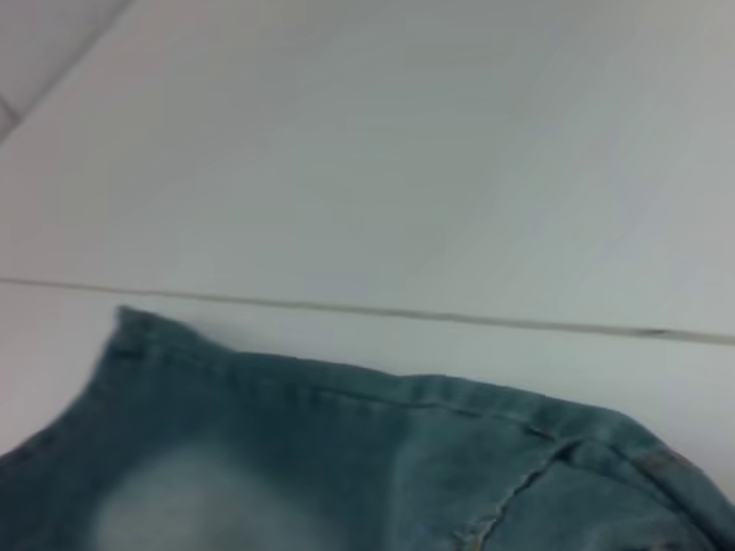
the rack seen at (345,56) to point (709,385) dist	no rack in view
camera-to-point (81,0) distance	99.2 cm
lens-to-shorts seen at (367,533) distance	41.0 cm
